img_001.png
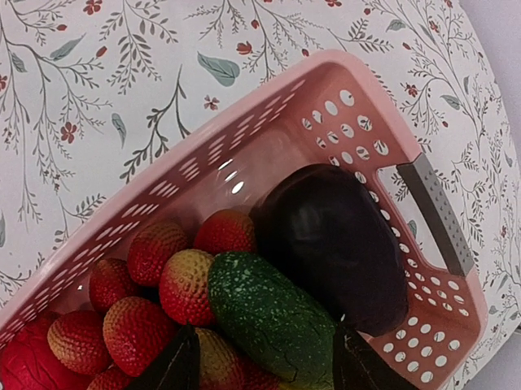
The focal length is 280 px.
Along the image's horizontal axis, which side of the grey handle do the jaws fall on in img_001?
Left.
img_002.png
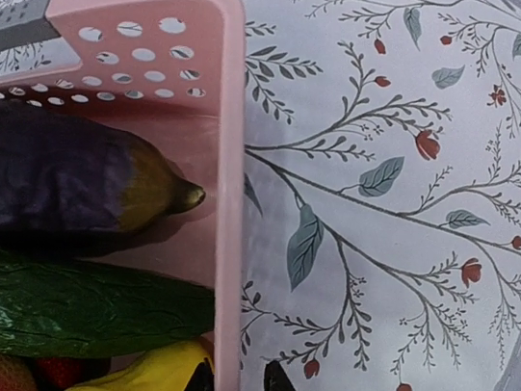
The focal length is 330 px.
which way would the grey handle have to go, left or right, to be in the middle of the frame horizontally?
Right.
